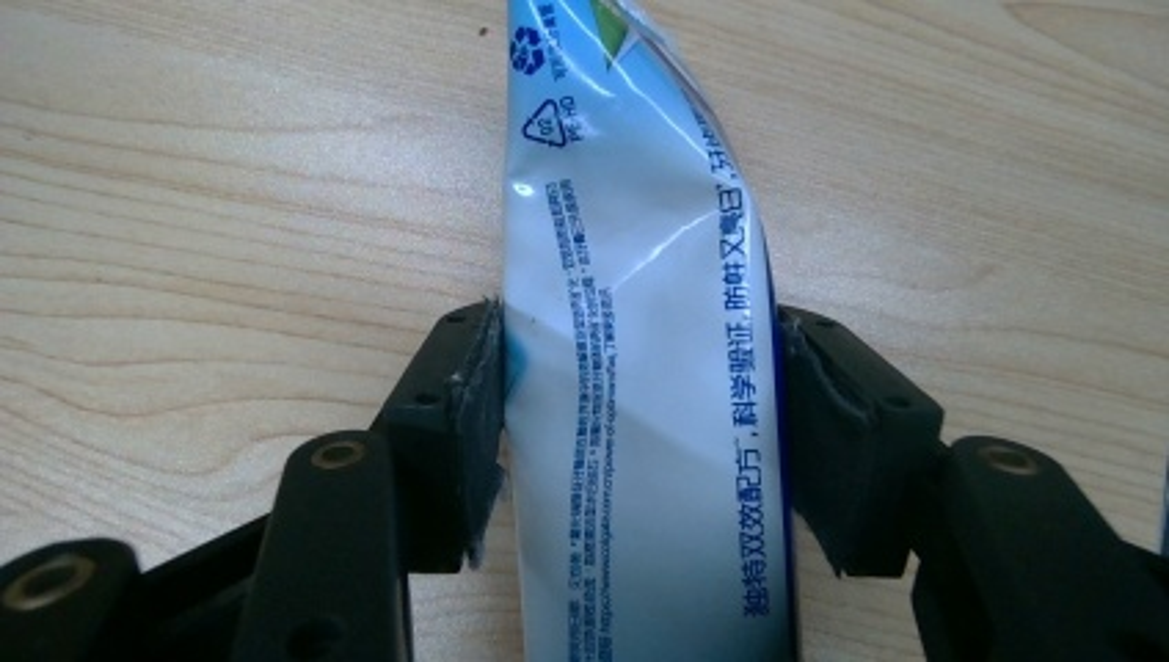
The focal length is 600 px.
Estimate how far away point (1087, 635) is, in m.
0.045
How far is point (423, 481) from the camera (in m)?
0.071
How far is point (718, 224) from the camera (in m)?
0.073
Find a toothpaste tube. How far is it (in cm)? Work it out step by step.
Location: (638, 310)
Edge pixels: (508, 338), (772, 322)
Size in the image = sqrt((772 - 508)^2 + (338 - 322)^2) = 264 px
Real size: about 3.6 cm
Distance = focal length * real size / size in the image = 600 * 3.6 / 264 = 8.2 cm
